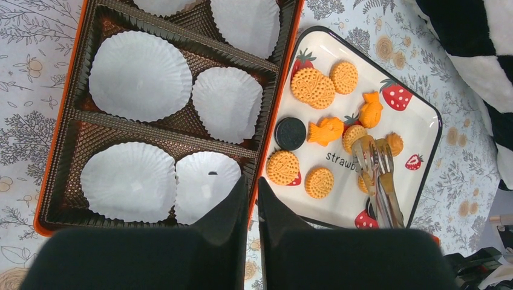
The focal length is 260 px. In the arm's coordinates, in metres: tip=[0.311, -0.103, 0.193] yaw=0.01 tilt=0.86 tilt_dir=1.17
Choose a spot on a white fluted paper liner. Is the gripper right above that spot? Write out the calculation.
White fluted paper liner: at (129, 174)
Going straight down, the gripper lands at: (192, 149)
Gap right in the image ≈ -0.070 m
Gap up in the image ≈ -0.026 m
Image right, in the arm's axes = (cos(yaw), sin(yaw)) = (cos(0.01), sin(0.01)) = (1.000, 0.010)
Image up, in the arm's axes = (-sin(yaw), cos(yaw)) = (-0.010, 1.000)
Move = gap right × image right + gap up × image up = -0.070 × (1.000, 0.010) + (-0.026) × (-0.010, 1.000) = (-0.070, -0.027) m
Goal = tip + move = (0.311, -0.103) + (-0.070, -0.027) = (0.241, -0.130) m
Length of the move = √((-0.070)² + (-0.027)²) = 0.075 m
Lined up (within 0.02 m)? 0.075 ≥ 0.02, so no
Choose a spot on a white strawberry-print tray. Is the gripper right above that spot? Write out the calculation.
White strawberry-print tray: at (410, 117)
Going straight down, the gripper lands at: (192, 149)
Gap right in the image ≈ 0.395 m
Gap up in the image ≈ 0.040 m
Image right, in the arm's axes = (cos(yaw), sin(yaw)) = (cos(0.01), sin(0.01)) = (1.000, 0.010)
Image up, in the arm's axes = (-sin(yaw), cos(yaw)) = (-0.010, 1.000)
Move = gap right × image right + gap up × image up = 0.395 × (1.000, 0.010) + 0.040 × (-0.010, 1.000) = (0.395, 0.044) m
Goal = tip + move = (0.311, -0.103) + (0.395, 0.044) = (0.706, -0.059) m
Length of the move = √(0.395² + 0.044²) = 0.397 m
Lined up (within 0.02 m)? 0.397 ≥ 0.02, so no
